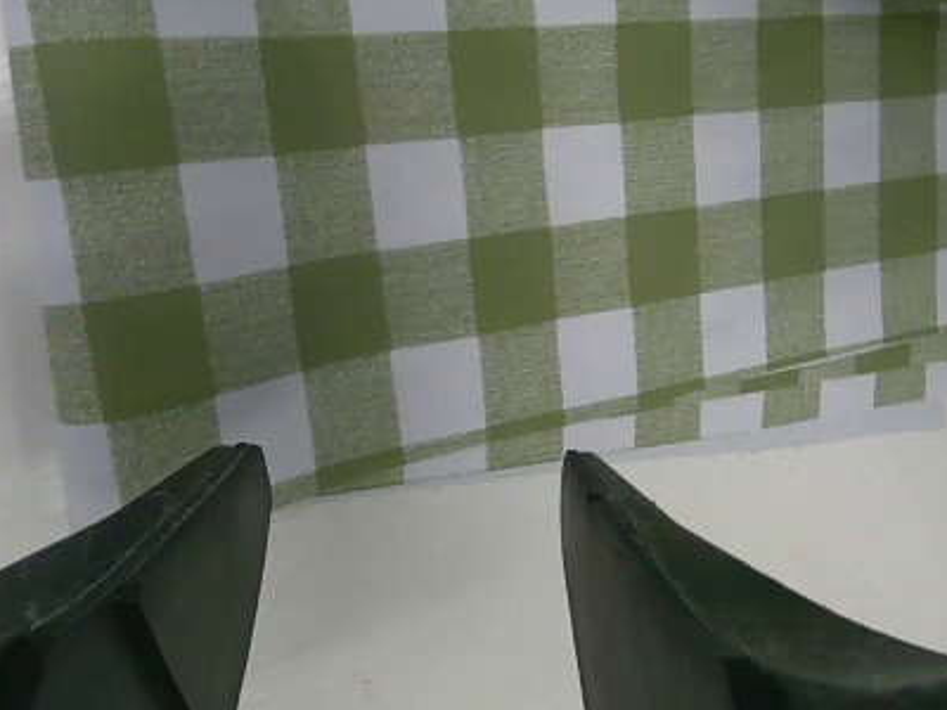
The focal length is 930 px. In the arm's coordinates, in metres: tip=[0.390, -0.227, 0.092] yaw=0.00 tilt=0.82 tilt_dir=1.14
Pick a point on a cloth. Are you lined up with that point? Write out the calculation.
Cloth: at (500, 140)
Going straight down, the gripper lands at: (278, 386)
Offset right in the image ≈ 0.057 m
Offset up in the image ≈ 0.059 m
Image right, in the arm's axes = (cos(yaw), sin(yaw)) = (cos(0.00), sin(0.00)) = (1.000, 0.000)
Image up, in the arm's axes = (-sin(yaw), cos(yaw)) = (0.000, 1.000)
Move = offset right × image right + offset up × image up = 0.057 × (1.000, 0.000) + 0.059 × (0.000, 1.000) = (0.057, 0.059) m
Goal = tip + move = (0.390, -0.227) + (0.057, 0.059) = (0.447, -0.168) m
Length of the move = √(0.057² + 0.059²) = 0.082 m
Lined up (within 0.02 m)? 0.082 ≥ 0.02, so no
